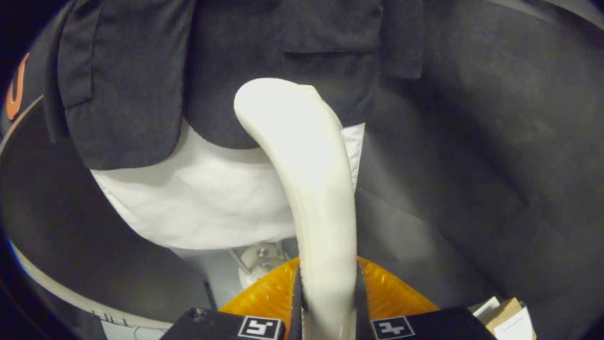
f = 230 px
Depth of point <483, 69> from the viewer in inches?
Approximately 9.5 inches
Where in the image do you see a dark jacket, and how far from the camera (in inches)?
<242, 41>, 5.9 inches
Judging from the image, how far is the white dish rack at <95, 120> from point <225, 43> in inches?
Not in frame
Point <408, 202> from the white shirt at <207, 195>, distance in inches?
Approximately 21.1 inches
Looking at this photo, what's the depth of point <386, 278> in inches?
Approximately 4.1 inches
